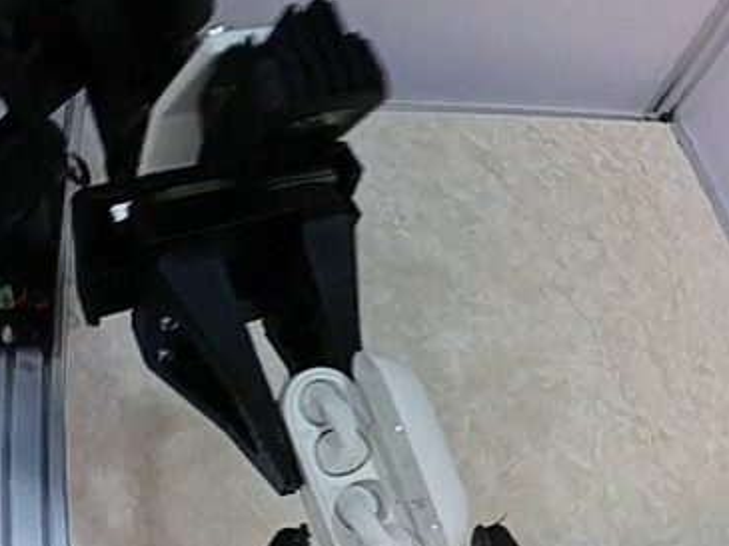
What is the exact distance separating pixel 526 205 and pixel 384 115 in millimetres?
176

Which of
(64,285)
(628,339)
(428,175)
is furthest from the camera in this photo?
(428,175)

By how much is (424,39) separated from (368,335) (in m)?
0.338

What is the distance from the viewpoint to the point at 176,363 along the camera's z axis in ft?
0.728

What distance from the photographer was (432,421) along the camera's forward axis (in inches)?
7.23

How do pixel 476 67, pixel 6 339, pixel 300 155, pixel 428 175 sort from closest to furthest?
pixel 300 155 → pixel 6 339 → pixel 428 175 → pixel 476 67

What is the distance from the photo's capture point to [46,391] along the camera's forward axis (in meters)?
0.476

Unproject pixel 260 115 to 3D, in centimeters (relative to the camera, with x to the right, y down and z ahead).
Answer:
(-2.3, -3.5, 14.6)

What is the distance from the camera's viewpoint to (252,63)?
0.143 meters

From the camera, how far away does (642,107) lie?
0.873 meters

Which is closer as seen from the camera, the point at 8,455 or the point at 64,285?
the point at 8,455

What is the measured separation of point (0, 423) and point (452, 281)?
1.308ft

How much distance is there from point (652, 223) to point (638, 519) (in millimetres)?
337

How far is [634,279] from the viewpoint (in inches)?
26.09

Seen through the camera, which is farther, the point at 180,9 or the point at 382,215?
the point at 382,215

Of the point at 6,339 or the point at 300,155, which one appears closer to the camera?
the point at 300,155

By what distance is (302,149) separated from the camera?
176 millimetres

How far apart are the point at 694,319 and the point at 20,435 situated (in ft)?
2.067

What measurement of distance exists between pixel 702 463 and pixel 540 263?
250 mm

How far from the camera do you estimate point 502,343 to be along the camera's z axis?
589 mm

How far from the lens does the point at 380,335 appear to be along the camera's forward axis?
569 mm

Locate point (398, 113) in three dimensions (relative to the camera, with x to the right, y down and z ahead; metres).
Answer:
(0.036, -0.171, 0.716)

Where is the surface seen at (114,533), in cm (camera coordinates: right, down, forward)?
(-17.5, 18.5, 43.7)
